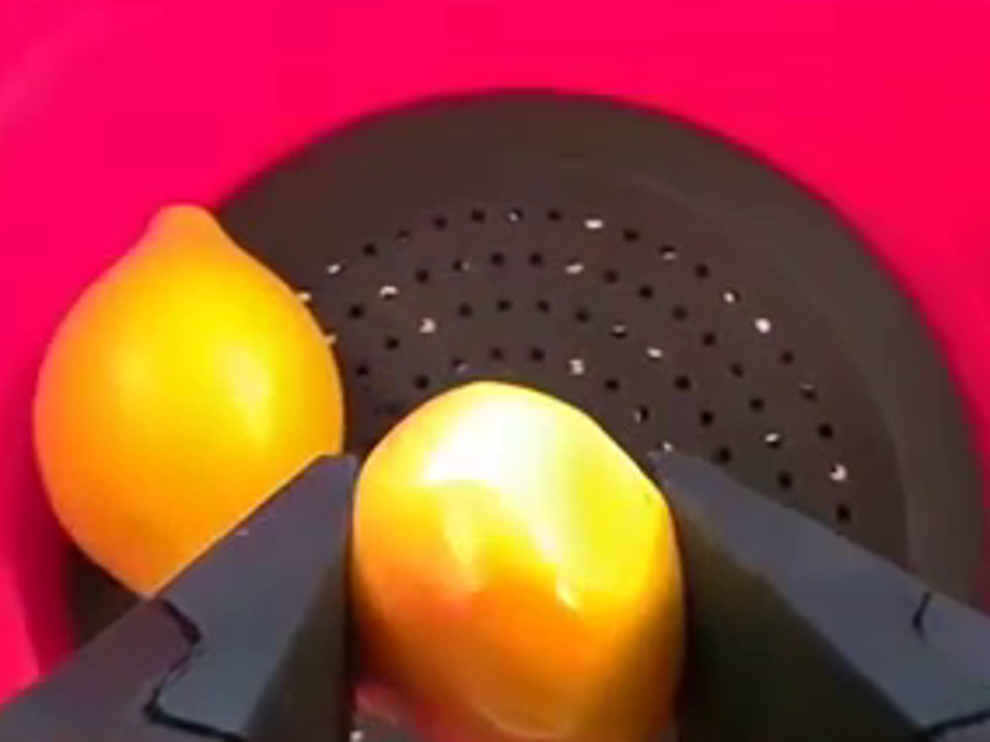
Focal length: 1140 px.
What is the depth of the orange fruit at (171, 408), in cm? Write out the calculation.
Physical size ~ 4.4 cm
Edge pixels: (60, 520), (290, 290)
Size in the image = sqrt((290 - 60)**2 + (520 - 290)**2) = 325 px
Distance from the camera = focal length * physical size / size in the image = 1140 * 4.4 / 325 = 15.4 cm
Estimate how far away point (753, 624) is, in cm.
7.9
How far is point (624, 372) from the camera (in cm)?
17.7
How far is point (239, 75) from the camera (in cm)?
17.0
